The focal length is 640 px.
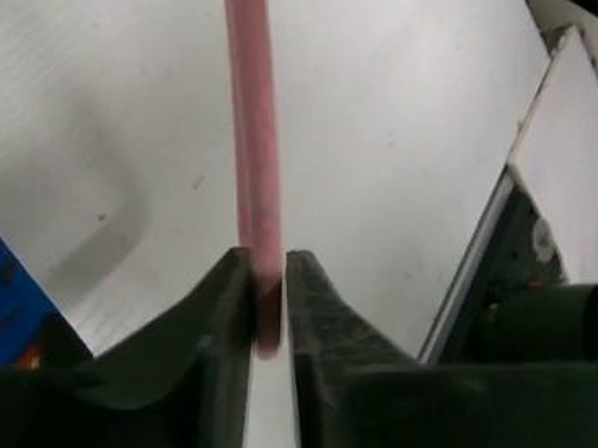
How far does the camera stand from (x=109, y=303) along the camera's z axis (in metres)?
0.21

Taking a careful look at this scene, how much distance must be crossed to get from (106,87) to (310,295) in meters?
0.14

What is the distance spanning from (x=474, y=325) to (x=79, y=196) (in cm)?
23.1

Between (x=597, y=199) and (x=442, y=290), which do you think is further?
(x=597, y=199)

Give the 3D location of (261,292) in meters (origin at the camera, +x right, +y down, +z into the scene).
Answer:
(-0.008, 0.014, 0.134)

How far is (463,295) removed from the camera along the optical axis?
1.160 feet

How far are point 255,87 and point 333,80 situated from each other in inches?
7.85

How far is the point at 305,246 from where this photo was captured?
27.3cm

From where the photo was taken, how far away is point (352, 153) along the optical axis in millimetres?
303

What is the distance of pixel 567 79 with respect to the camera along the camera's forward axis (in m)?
0.50

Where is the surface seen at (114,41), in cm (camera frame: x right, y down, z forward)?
(-6.3, -6.3, 21.5)

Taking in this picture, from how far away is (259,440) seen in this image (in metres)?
0.24

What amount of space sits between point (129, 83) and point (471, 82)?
9.71 inches

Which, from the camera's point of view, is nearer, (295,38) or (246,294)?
(246,294)

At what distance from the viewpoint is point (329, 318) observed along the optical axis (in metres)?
0.10

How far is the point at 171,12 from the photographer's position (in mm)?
233

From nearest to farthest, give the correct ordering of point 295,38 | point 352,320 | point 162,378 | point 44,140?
point 162,378
point 352,320
point 44,140
point 295,38

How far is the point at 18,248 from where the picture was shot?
186mm

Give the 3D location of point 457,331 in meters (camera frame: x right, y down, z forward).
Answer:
(0.084, 0.057, 0.341)

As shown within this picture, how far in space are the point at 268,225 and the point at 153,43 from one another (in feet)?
0.43

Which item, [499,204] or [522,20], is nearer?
[499,204]

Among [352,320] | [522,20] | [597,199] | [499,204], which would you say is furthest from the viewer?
[597,199]
